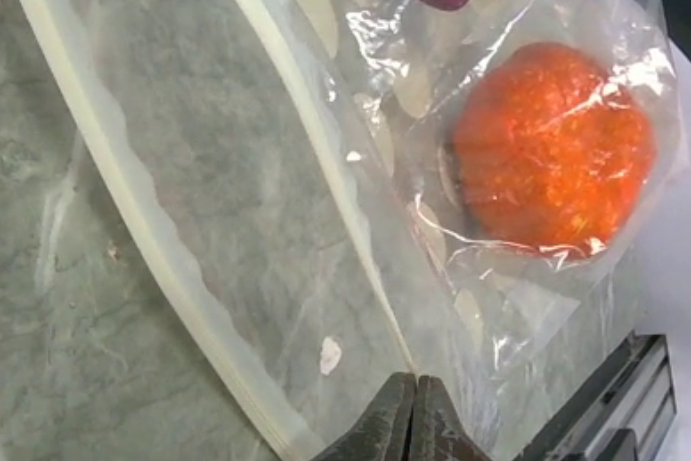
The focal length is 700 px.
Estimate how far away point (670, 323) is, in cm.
61.6
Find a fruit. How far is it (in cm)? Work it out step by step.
Position in the image: (556, 145)
Edges: (512, 243), (590, 57)
Apparent size = sqrt((590 - 512)^2 + (243 - 57)^2) = 202 px
True size: about 7.0 cm
Distance = focal length * true size / apparent size = 700 * 7.0 / 202 = 24.3 cm
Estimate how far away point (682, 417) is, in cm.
63.1
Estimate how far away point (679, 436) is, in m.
0.63
